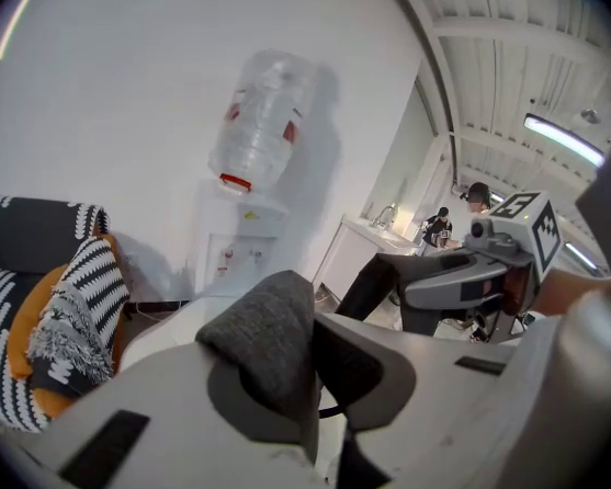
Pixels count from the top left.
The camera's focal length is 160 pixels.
Query: For point (394, 241) and point (188, 232), whose distance to the camera is larger? Reply in plain English.
Result: Checking point (394, 241) against point (188, 232), the farther from the camera turns out to be point (394, 241).
Query: What's the distance from my viewpoint to point (355, 95) (mm)? Reply in plain English.
Result: Point (355, 95) has a depth from the camera of 751 mm.
Query: Depth reading at point (217, 183) (mm)? Reply in plain English.
Result: The range from the camera to point (217, 183) is 476 mm.
